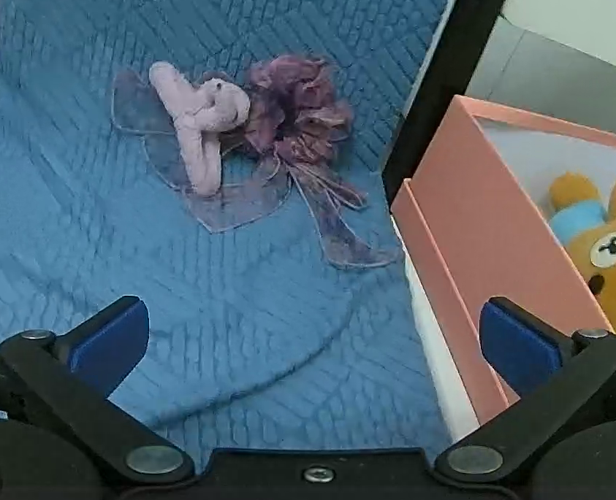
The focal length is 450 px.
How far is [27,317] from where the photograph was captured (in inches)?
8.52

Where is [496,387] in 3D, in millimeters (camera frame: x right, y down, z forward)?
(116, 88, 258)

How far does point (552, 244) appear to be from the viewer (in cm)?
24.1

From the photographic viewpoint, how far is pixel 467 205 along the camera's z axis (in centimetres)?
31.8

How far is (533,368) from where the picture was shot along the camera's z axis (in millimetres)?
100

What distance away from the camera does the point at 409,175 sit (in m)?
0.400

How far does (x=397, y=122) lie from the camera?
0.415 m

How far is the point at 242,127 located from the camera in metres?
0.368

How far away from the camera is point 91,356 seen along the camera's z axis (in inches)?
3.77

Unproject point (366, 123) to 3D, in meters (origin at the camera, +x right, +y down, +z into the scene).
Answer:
(0.055, -0.119, 0.415)

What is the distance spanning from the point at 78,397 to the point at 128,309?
0.161 feet

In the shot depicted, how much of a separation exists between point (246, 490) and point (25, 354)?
55 millimetres

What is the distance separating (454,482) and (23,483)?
0.196ft

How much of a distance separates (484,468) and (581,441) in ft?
0.053

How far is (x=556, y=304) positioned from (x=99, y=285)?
26.3 centimetres

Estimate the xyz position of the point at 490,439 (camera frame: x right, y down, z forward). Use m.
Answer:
(0.027, 0.029, 0.061)

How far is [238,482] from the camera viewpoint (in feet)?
0.188
